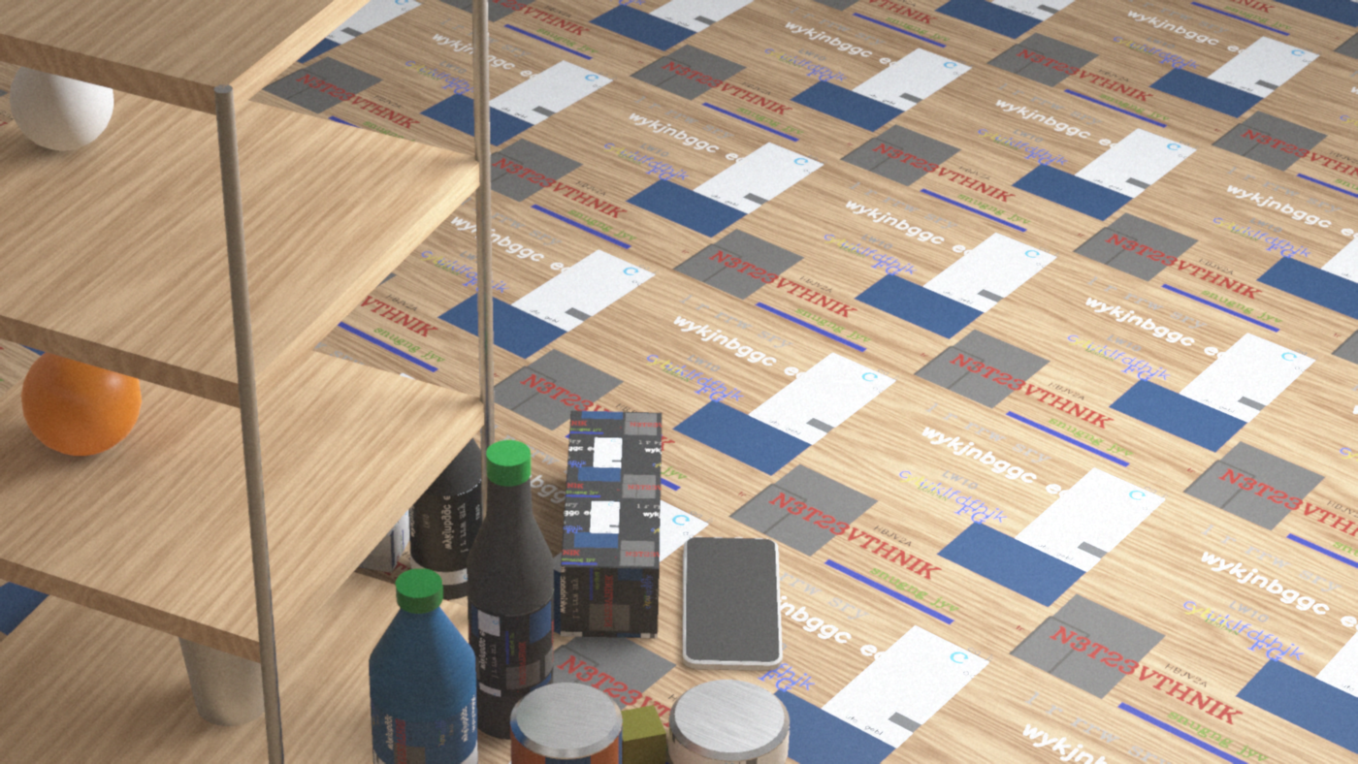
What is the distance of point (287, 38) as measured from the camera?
4.957ft

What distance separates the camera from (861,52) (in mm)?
2814

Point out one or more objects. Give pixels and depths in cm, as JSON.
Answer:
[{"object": "box", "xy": [612, 525], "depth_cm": 202.7}, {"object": "cube", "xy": [643, 737], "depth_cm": 188.8}]

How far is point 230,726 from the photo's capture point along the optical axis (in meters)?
1.906

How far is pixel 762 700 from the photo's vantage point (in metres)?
1.917

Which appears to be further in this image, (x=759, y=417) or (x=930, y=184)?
(x=930, y=184)

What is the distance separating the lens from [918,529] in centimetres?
214.3

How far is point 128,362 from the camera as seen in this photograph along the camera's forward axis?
160.0 cm

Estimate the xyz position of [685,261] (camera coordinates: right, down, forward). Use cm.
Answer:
(0.6, -11.0, 246.7)

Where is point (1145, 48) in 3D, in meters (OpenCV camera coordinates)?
(0.489, -0.350, 2.838)

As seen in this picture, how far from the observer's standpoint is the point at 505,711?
6.277 feet

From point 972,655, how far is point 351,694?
0.461 metres

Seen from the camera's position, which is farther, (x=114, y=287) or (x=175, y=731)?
(x=175, y=731)

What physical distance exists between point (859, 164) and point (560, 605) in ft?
2.405

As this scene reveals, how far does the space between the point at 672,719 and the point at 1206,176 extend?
985 mm

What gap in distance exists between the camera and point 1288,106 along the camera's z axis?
2.742 meters

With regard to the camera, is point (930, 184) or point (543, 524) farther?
point (930, 184)

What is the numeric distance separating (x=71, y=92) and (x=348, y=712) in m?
0.483
